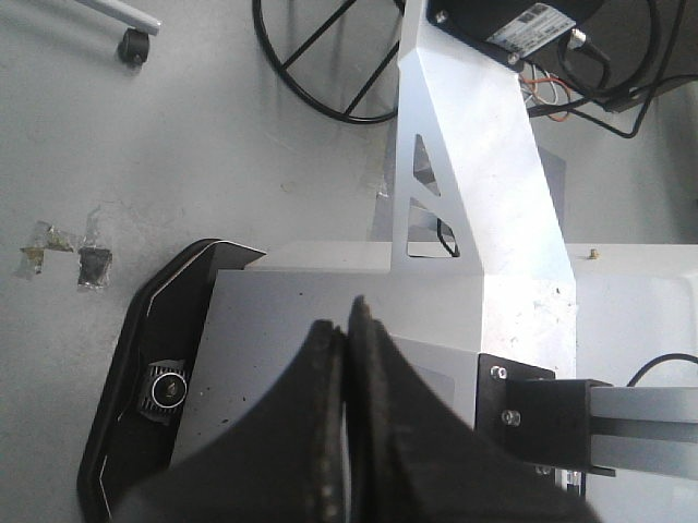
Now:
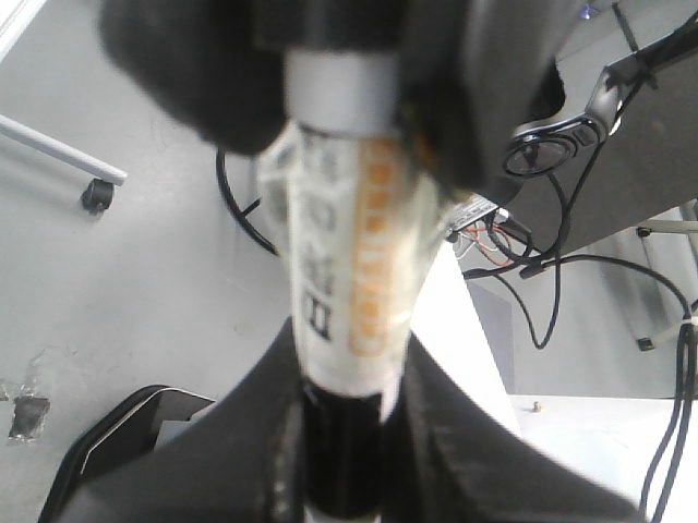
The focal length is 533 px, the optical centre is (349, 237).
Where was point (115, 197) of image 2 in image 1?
[151, 49]
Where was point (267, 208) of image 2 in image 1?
moved
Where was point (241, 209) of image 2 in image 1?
[281, 61]
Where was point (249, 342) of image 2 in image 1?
[296, 200]
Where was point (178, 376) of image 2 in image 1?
[230, 230]
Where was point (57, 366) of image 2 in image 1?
[114, 220]
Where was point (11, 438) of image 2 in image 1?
[80, 285]
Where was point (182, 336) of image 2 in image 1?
[231, 193]
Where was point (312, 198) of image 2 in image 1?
moved
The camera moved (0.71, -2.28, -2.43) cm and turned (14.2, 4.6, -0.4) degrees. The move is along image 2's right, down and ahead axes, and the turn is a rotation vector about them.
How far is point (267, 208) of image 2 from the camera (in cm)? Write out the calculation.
Same point in image 1: it moved, so can't triangulate
Estimated depth: about 8.9 cm
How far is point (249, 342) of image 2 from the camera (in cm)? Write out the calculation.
Same point in image 1: (296, 200)
Lens distortion: small
Without the rotation = (296, 200) rotated by (-14.2, -4.6, 0.4) degrees = (251, 333)
Shift in y = 333 - 342 = -9 px, too small to triangulate
Estimated depth: about 113.0 cm
